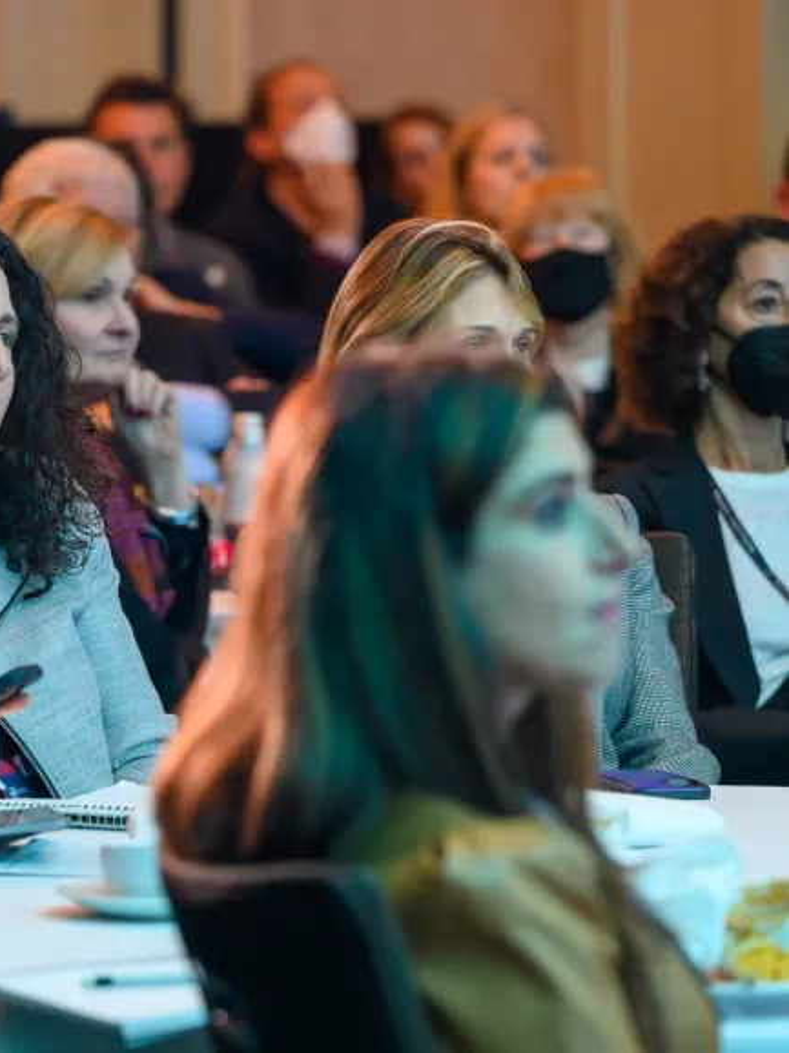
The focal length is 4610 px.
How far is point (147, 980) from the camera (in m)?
3.598
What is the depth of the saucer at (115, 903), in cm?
410.8
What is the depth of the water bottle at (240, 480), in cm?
899.7
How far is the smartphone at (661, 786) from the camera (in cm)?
527.7
